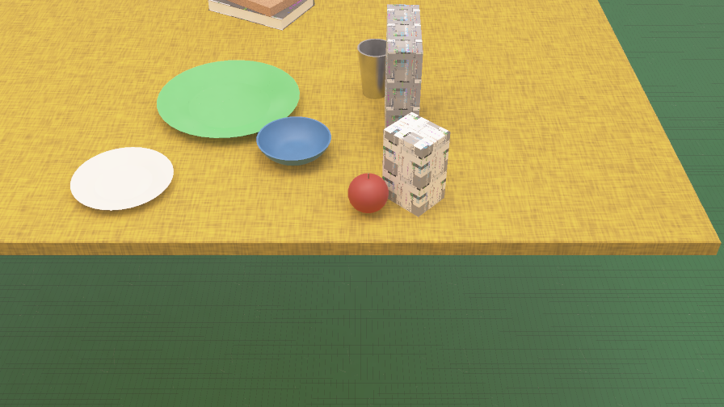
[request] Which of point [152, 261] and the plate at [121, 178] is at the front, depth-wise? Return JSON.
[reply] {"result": "plate at [121, 178]"}
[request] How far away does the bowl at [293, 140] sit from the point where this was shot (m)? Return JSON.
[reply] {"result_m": 1.38}
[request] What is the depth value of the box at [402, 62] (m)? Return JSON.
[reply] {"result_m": 1.24}
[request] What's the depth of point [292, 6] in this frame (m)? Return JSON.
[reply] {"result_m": 1.72}
